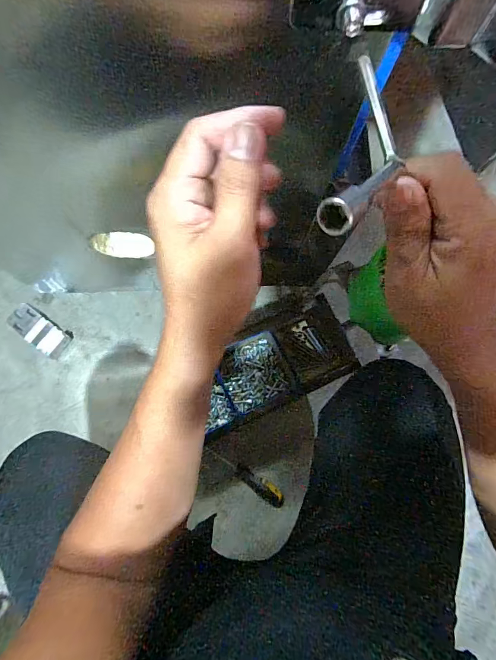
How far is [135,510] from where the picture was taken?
28.8 centimetres

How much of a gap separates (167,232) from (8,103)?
2.966 ft

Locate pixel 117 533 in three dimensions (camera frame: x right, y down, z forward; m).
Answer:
(-0.101, 0.158, 0.293)

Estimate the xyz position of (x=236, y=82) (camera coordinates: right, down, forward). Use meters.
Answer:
(-0.026, -0.555, 0.850)

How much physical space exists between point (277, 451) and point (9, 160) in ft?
2.91

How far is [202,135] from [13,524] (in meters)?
0.50

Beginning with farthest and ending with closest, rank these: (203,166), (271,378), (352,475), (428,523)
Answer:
(271,378) → (352,475) → (428,523) → (203,166)

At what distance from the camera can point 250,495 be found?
0.76 metres

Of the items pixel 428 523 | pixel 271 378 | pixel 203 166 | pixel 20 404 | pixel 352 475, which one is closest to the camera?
pixel 203 166

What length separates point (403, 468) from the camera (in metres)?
0.51

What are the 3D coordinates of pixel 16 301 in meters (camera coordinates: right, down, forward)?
(-0.497, -0.061, 0.815)

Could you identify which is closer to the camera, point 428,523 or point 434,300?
point 434,300

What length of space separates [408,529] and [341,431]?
14.7cm

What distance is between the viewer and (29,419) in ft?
2.54

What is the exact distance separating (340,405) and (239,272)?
413mm

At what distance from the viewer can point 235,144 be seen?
192mm

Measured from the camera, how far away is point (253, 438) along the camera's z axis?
768 millimetres

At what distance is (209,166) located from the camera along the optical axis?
0.20 metres

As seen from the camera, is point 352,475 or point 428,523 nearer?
point 428,523

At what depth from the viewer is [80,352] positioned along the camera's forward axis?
0.80 m

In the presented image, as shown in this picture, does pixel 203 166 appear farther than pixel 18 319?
No

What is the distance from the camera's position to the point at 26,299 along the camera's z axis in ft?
2.67

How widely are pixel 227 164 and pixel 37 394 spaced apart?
2.490 feet
